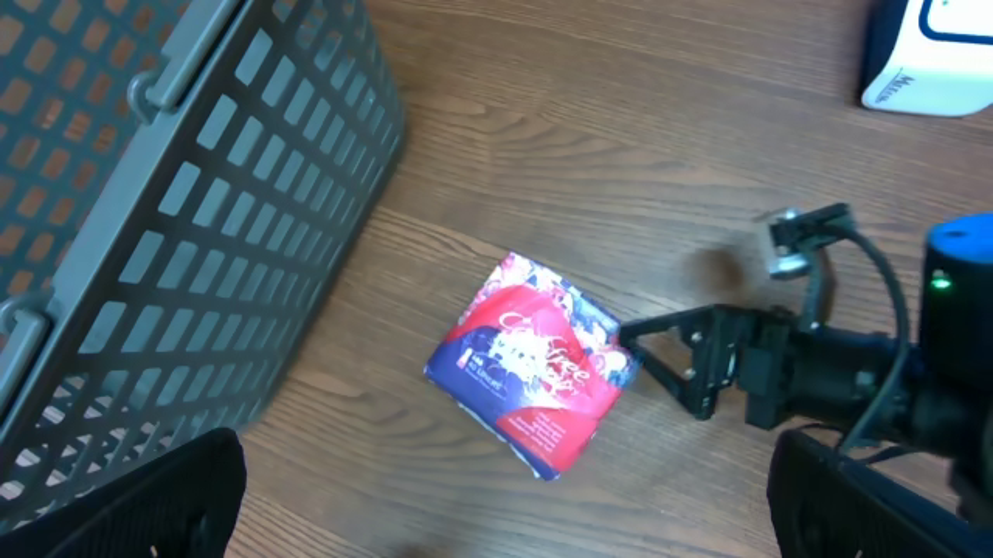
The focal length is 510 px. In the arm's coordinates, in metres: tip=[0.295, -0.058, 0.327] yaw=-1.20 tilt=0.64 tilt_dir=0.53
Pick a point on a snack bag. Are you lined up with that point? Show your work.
Snack bag: at (529, 363)
Spot straight below the gripper: (539, 391)
Gap right in the image ≈ -0.007 m
Gap up in the image ≈ 0.020 m
Image right, in the arm's axes = (cos(yaw), sin(yaw)) = (cos(-1.20), sin(-1.20)) = (0.362, -0.932)
Image up, in the arm's axes = (-sin(yaw), cos(yaw)) = (0.932, 0.362)
Move = gap right × image right + gap up × image up = -0.007 × (0.362, -0.932) + 0.020 × (0.932, 0.362) = (0.016, 0.014) m
New position = tip + move = (0.295, -0.058) + (0.016, 0.014) = (0.311, -0.044) m
Distance to move = √(0.016² + 0.014²) = 0.021 m
Lined up (within 0.02 m)? 0.021 ≥ 0.02, so no
